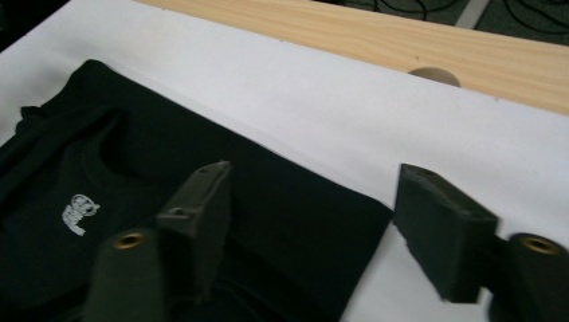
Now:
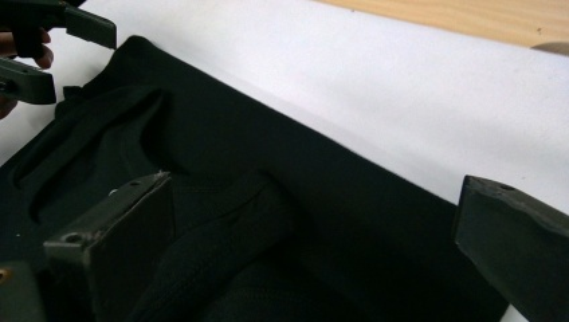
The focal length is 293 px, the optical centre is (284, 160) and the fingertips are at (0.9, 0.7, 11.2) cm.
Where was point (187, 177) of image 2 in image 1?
[142, 180]
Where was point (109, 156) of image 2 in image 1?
[71, 166]
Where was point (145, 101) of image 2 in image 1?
[103, 118]
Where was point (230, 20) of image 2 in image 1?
[179, 46]
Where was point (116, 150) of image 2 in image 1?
[77, 161]
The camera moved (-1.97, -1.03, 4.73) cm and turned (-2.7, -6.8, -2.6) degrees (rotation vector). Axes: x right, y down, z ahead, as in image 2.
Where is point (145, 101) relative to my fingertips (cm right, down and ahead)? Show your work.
In image 1: (103, 118)
Lens distortion: small
With the camera's turn undone = (103, 118) rotated by (2.7, 6.8, 2.6) degrees = (149, 100)
Shift in x = 149 - 145 = 4 px, too small to triangulate
Depth: about 24.1 cm
Right of the camera = (x - centre x) * depth / focal length = (145 - 284) * 24.1 / 293 = -11.4 cm
Down from the camera = (y - centre y) * depth / focal length = (101 - 160) * 24.1 / 293 = -4.9 cm
Offset = (right, down, depth) - fingertips = (-11.4, -4.9, 24.1) - (0.9, 0.7, 11.2) = (-12.3, -5.6, 12.9) cm
Between the fingers? no
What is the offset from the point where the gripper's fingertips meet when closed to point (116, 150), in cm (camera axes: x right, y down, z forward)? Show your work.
In image 1: (77, 161)
Lens distortion: small
With the camera's turn undone = (77, 161) rotated by (2.7, 6.8, 2.6) degrees = (125, 140)
Shift in y = 140 - 150 = -10 px
Pixels from centre = 140 - 160 = -20 px
Depth = (focal length * move down - pixels from centre * move ahead) / shift = (293 * (-1.03) - (-20) * 4.73) / (-10) = (-301.79 - (-94.6)) / (-10) = -207.19 / (-10) = 20.7 cm
Right of the camera = (x - centre x) * depth / focal length = (116 - 284) * 20.7 / 293 = -11.9 cm
Down from the camera = (y - centre y) * depth / focal length = (150 - 160) * 20.7 / 293 = -0.7 cm
Offset = (right, down, depth) - fingertips = (-11.9, -0.7, 20.7) - (0.9, 0.7, 11.2) = (-12.8, -1.4, 9.5) cm
Between the fingers? no
